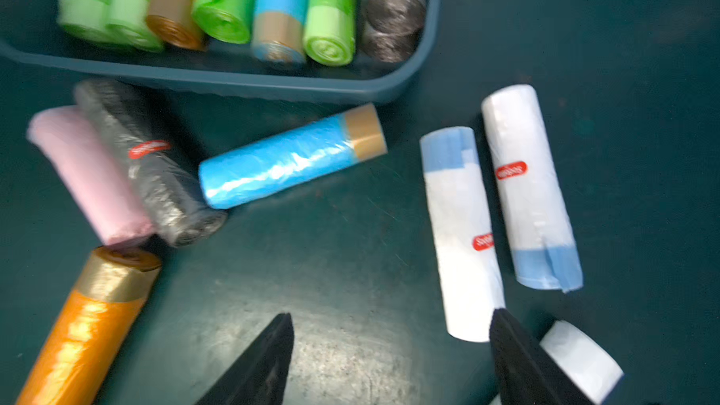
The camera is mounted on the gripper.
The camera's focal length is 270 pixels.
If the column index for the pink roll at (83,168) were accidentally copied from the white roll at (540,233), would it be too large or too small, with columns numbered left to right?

too large

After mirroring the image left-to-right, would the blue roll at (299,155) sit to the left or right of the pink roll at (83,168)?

left

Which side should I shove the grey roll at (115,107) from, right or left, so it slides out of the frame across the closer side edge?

right

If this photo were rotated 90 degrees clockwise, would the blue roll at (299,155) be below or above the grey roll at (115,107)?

below

